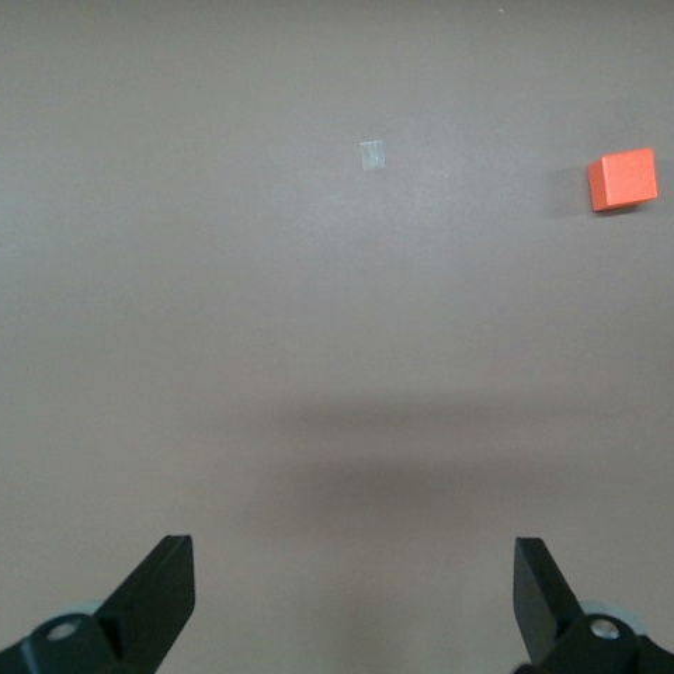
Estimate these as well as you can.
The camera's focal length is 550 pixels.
the orange-red cube located at (621,181) physical width: 0.064m.
measured depth of the orange-red cube located at (621,181): 0.529m.
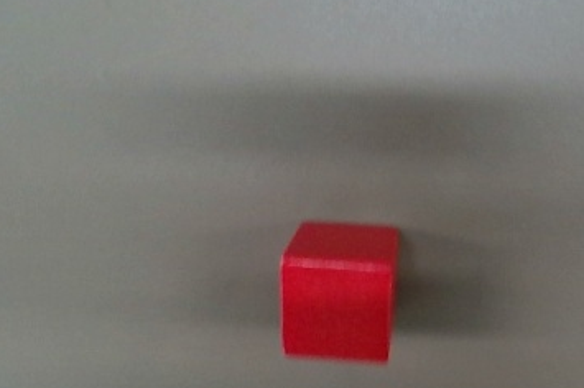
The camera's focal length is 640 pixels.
the red block located at (339,291) physical width: 0.049m.
measured depth of the red block located at (339,291): 0.268m.
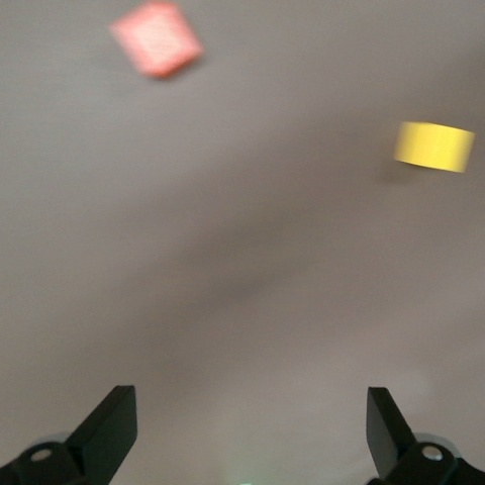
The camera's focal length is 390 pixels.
the yellow cube located at (435,147) physical width: 0.053m.
measured depth of the yellow cube located at (435,147): 0.469m.
